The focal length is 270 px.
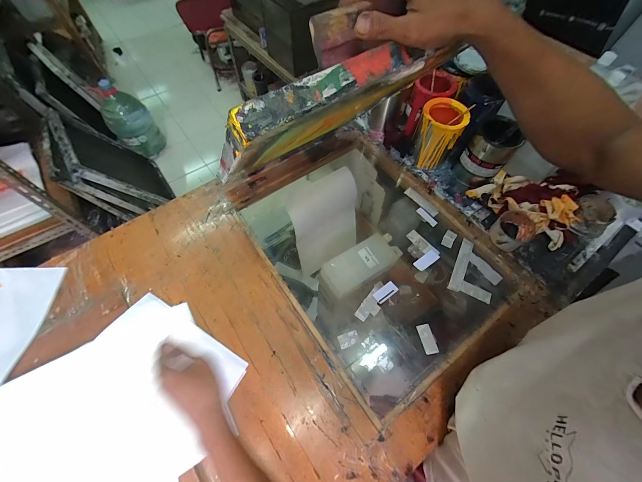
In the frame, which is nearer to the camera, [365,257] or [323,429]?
[323,429]

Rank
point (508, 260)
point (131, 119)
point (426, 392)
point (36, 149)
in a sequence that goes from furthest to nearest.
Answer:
point (131, 119) > point (36, 149) > point (508, 260) > point (426, 392)

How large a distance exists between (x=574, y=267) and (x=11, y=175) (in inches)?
61.13

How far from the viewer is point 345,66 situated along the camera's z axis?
268 mm

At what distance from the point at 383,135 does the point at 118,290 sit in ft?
2.521

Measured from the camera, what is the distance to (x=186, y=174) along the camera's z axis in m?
1.777

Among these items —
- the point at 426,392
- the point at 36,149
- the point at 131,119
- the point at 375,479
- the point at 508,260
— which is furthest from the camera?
the point at 131,119

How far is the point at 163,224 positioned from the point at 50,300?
25.7 centimetres

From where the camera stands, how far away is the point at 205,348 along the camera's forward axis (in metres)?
0.529

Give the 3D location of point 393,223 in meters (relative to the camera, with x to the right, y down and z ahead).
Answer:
(0.249, -0.060, 0.942)

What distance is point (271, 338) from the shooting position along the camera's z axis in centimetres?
54.3

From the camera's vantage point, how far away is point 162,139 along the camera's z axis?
167.7 cm

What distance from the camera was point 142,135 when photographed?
157.6 cm

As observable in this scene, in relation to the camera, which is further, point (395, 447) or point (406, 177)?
point (406, 177)

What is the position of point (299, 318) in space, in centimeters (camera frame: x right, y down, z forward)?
(-4.5, 15.8, 56.2)

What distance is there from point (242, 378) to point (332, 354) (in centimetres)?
17.4

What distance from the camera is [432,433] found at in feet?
1.556

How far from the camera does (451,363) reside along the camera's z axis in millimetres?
528

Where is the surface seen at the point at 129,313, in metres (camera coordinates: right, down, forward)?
(-0.383, 0.145, 0.550)

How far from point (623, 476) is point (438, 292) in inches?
31.66

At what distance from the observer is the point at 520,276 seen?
61.4cm

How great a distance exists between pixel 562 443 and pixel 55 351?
741 mm

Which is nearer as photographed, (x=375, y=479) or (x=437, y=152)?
(x=375, y=479)
